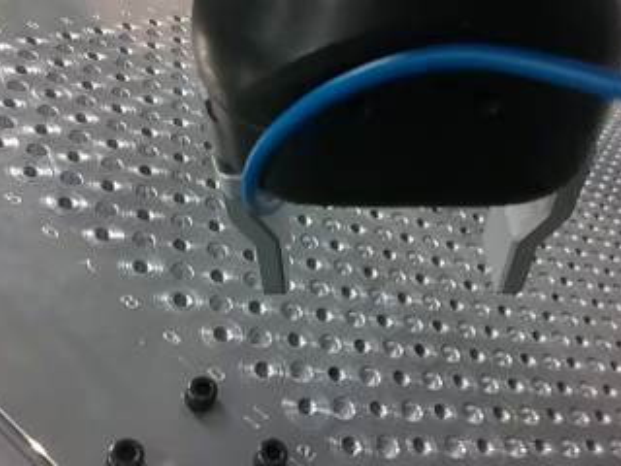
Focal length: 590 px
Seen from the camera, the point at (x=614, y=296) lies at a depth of 33.1 centimeters.
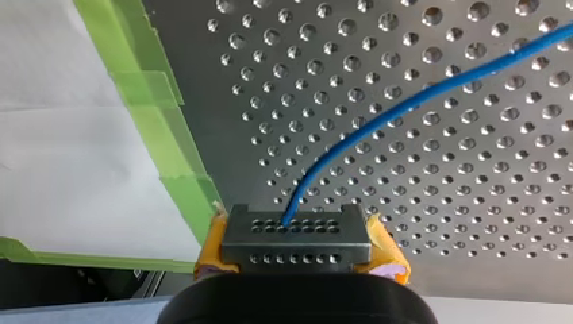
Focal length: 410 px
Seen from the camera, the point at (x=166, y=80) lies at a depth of 25.2 centimeters.
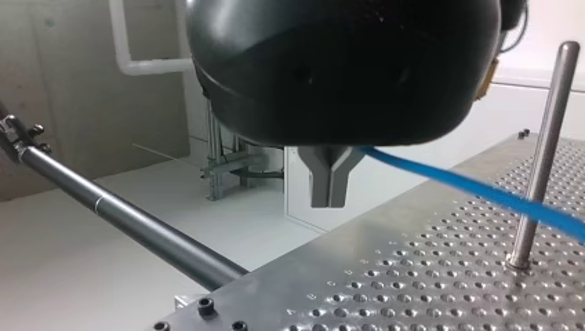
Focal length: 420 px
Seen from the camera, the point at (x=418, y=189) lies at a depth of 45.2 centimeters.
